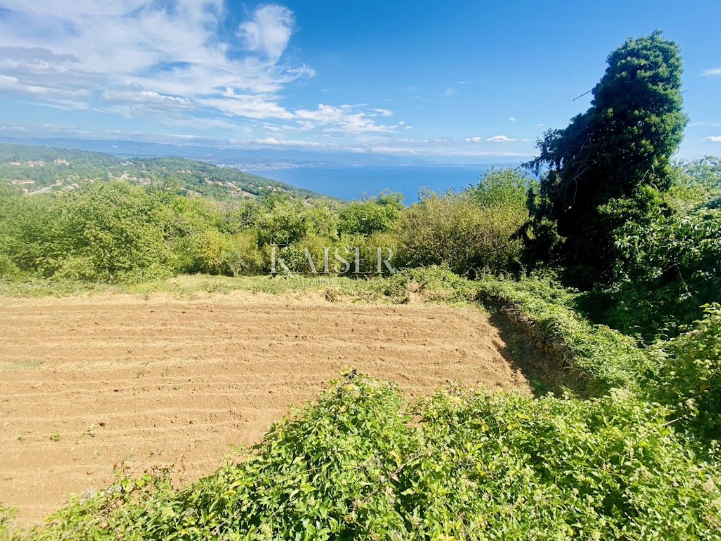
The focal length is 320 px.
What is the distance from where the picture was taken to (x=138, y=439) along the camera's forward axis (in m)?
5.27

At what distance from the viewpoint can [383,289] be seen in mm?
11840

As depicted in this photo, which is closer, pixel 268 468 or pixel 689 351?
pixel 268 468

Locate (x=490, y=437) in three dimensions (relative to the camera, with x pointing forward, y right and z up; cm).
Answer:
(247, 101, -129)

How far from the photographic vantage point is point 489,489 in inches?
78.0

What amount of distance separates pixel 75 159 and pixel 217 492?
9608 cm

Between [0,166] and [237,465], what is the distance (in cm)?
5607

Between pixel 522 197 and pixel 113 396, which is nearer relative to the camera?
pixel 113 396

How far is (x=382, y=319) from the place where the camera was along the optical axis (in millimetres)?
9681

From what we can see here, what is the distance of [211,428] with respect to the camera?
5.51 m

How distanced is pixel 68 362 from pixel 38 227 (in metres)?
10.2

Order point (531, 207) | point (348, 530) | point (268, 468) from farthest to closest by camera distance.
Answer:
point (531, 207) → point (268, 468) → point (348, 530)

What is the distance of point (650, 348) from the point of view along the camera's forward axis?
16.7ft

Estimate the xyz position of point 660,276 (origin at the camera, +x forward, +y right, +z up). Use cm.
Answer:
(687, 645, -13)

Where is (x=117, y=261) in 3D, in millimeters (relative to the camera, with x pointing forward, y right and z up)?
(13153, -10114, 357)

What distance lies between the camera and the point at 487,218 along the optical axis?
1285cm

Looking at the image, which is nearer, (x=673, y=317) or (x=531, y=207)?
(x=673, y=317)

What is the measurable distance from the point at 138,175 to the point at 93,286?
70200mm

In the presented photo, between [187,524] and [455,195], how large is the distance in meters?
14.5

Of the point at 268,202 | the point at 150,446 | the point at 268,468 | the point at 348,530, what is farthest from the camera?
the point at 268,202

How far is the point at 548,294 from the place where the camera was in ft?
30.6

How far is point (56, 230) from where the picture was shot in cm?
1320

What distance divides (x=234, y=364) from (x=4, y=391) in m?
4.35
